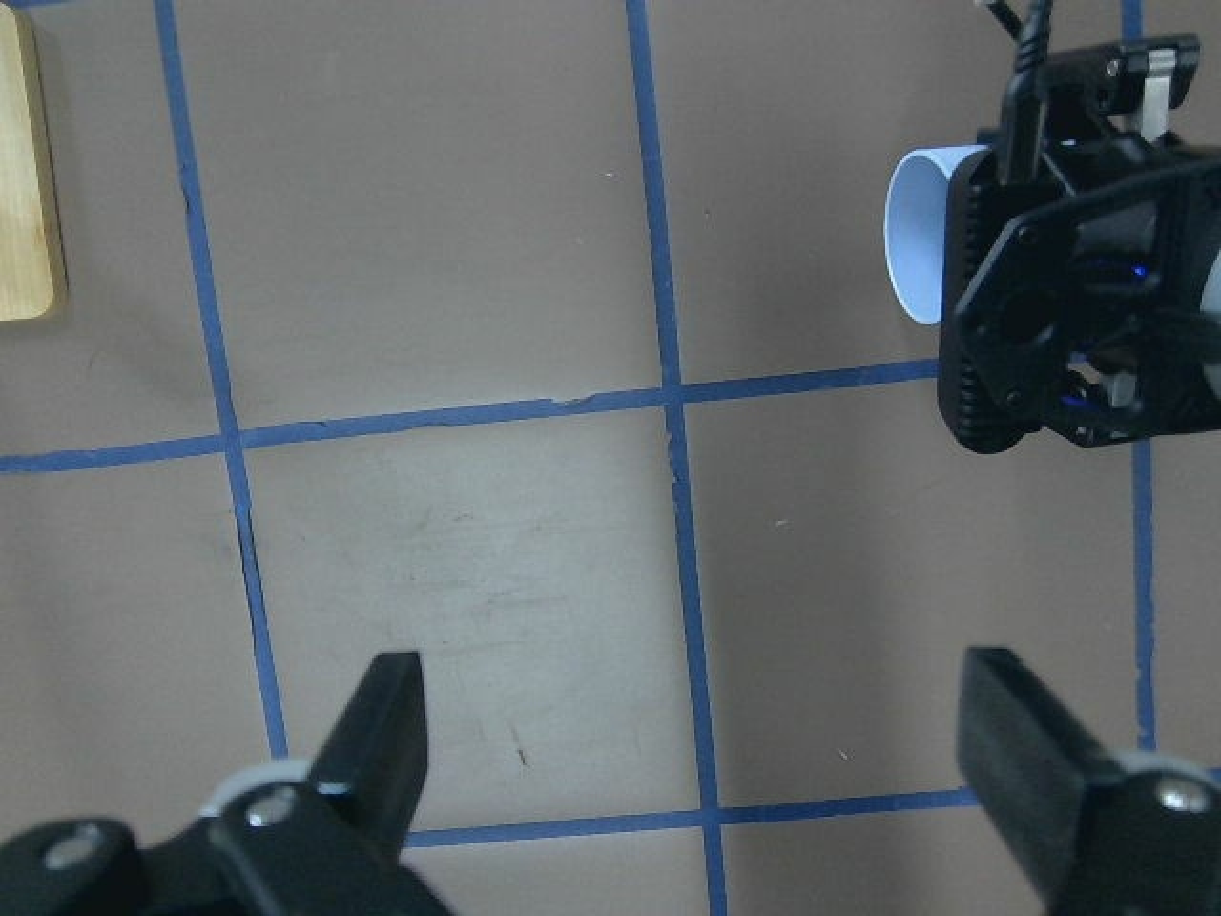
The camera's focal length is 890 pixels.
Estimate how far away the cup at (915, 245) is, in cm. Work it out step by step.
Physical span ≈ 7.7 cm
Endpoints: (900, 304), (942, 147)
Span in pixels = √((942 − 900)² + (304 − 147)²) = 163 px
Distance = focal length × physical span / span in pixels = 890 × 7.7 / 163 = 42.0 cm
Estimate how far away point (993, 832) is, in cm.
49.2
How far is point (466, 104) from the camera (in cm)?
45.1
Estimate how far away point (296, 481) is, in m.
0.481
